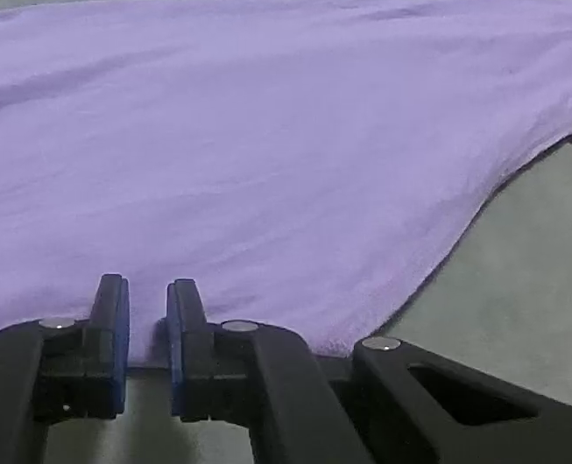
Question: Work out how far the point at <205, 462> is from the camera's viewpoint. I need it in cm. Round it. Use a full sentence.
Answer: Along the camera's viewing axis, the point at <205, 462> is 15 centimeters out.

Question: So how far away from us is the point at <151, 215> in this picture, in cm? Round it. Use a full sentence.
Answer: The estimated depth of the point at <151, 215> from the camera is 19 centimeters.

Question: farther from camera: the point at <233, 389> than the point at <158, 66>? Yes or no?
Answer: No

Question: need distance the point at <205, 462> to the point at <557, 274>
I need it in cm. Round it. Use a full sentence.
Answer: The distance of the point at <205, 462> from the point at <557, 274> is about 16 centimeters.

